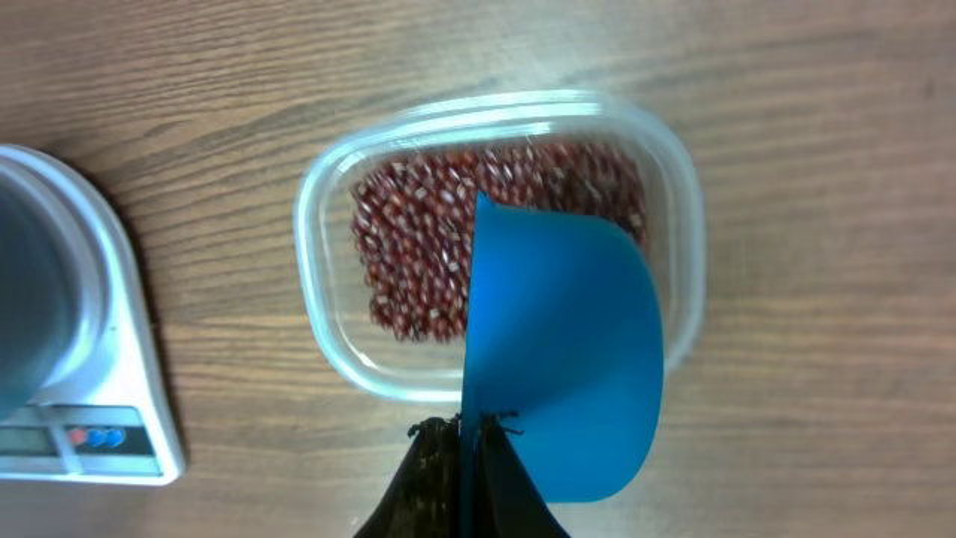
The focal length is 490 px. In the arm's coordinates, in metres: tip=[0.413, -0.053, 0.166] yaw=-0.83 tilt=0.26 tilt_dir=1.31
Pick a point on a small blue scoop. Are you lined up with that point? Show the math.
Small blue scoop: pixel (562, 338)
Going straight down, the gripper lands at: (521, 266)
Error right in the picture ≈ 0.017 m
Error up in the picture ≈ 0.018 m (measured parallel to the ground, though from here the point appears below the landing spot)
Picture right, in the arm's axes = (cos(yaw), sin(yaw)) = (cos(-0.83), sin(-0.83)) = (0.675, -0.738)
Picture up, in the arm's axes = (-sin(yaw), cos(yaw)) = (0.738, 0.675)
Move = error right × picture right + error up × picture up = 0.017 × (0.675, -0.738) + 0.018 × (0.738, 0.675) = (0.025, 0.000) m
Target = tip + move = (0.413, -0.053) + (0.025, 0.000) = (0.438, -0.053) m
Distance to move = √(0.025² + 0.000²) = 0.025 m
Lined up (within 0.02 m)? 0.025 ≥ 0.02, so no
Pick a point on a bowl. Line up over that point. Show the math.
Bowl: pixel (404, 381)
Going straight down, the gripper lands at: (521, 266)
Error right in the picture ≈ -0.046 m
Error up in the picture ≈ -0.038 m
Picture right, in the arm's axes = (cos(yaw), sin(yaw)) = (cos(-0.83), sin(-0.83)) = (0.675, -0.738)
Picture up, in the arm's axes = (-sin(yaw), cos(yaw)) = (0.738, 0.675)
Move = error right × picture right + error up × picture up = -0.046 × (0.675, -0.738) + (-0.038) × (0.738, 0.675) = (-0.059, 0.008) m
Target = tip + move = (0.413, -0.053) + (-0.059, 0.008) = (0.354, -0.045) m
Distance to move = √((-0.059)² + 0.008²) = 0.060 m
Lined up already (within 0.02 m)? 0.060 ≥ 0.02, so no
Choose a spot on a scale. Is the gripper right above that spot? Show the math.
Scale: pixel (91, 432)
Going straight down, the gripper lands at: (521, 266)
Error right in the picture ≈ -0.276 m
Error up in the picture ≈ -0.116 m
Picture right, in the arm's axes = (cos(yaw), sin(yaw)) = (cos(-0.83), sin(-0.83)) = (0.675, -0.738)
Picture up, in the arm's axes = (-sin(yaw), cos(yaw)) = (0.738, 0.675)
Move = error right × picture right + error up × picture up = -0.276 × (0.675, -0.738) + (-0.116) × (0.738, 0.675) = (-0.272, 0.125) m
Target = tip + move = (0.413, -0.053) + (-0.272, 0.125) = (0.141, 0.072) m
Distance to move = √((-0.272)² + 0.125²) = 0.299 m
Lined up (within 0.02 m)? 0.299 ≥ 0.02, so no
